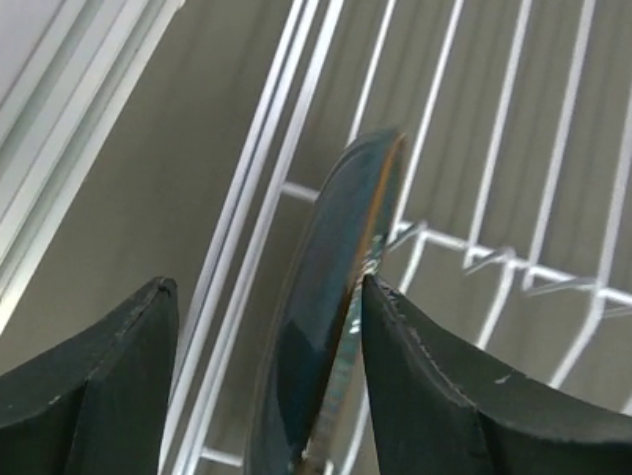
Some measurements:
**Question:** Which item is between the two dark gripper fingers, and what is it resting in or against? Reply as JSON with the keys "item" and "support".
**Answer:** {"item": "teal-blue dish", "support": "white wire rack"}

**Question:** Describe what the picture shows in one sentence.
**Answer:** A dark gripper has its two fingers on either side of a glossy teal-blue dish with a brownish rim, standing on edge at a white wire rack.

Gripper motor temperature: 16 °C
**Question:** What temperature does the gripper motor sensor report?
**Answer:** The gripper motor sensor reports 16 °C.

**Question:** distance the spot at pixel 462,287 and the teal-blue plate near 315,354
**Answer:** About 150 mm.

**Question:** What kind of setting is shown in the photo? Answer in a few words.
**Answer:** A white wire rack

